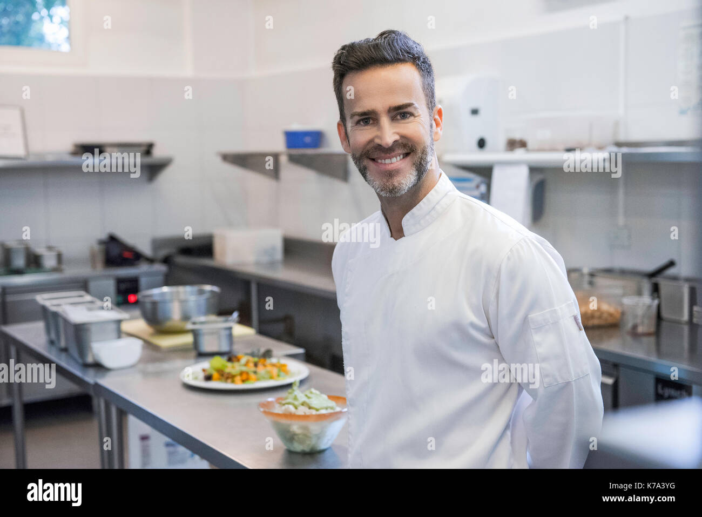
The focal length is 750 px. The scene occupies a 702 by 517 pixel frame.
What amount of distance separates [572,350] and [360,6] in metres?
3.38

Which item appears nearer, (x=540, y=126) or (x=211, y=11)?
(x=540, y=126)

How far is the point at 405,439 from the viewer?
1.24 m

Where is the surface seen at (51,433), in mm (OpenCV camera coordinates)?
(-1611, 941, 4043)

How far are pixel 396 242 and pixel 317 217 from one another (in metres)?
3.30

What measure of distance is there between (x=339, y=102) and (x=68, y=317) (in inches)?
56.3

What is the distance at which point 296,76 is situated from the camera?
467 cm

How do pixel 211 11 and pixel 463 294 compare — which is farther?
pixel 211 11

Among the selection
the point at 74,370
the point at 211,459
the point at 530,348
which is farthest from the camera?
the point at 74,370

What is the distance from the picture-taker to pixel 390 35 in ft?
4.09

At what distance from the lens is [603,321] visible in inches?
104

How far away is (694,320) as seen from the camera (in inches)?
101

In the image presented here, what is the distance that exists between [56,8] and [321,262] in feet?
7.35

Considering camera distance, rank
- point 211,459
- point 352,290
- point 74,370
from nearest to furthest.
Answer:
point 352,290 → point 211,459 → point 74,370

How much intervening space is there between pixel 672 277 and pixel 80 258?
136 inches

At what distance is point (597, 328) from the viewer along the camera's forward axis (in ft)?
8.61

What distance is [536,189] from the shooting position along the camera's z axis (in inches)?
122

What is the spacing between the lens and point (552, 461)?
1.24m

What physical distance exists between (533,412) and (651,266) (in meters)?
1.82

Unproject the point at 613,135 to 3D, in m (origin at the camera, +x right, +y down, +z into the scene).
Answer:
(1.01, -0.47, 2.88)

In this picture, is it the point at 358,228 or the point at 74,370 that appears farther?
the point at 74,370

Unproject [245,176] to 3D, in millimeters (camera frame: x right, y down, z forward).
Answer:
(-733, -573, 5242)

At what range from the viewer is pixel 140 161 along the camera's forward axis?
14.9 ft
